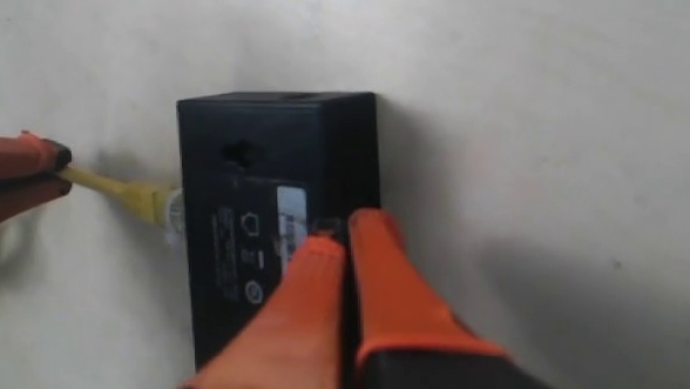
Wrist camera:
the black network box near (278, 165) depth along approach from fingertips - 8mm
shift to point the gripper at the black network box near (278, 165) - left 15mm and up 21mm
